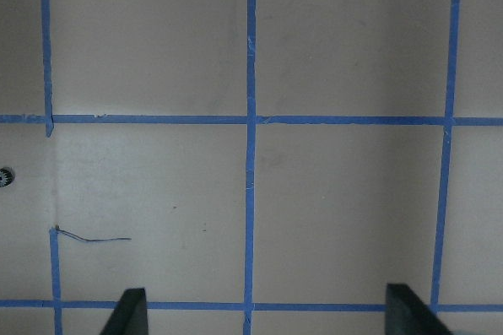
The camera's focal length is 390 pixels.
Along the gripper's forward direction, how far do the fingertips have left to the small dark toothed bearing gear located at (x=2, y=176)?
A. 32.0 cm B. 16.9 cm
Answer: A
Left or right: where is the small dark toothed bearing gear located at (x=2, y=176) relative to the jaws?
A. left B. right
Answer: A
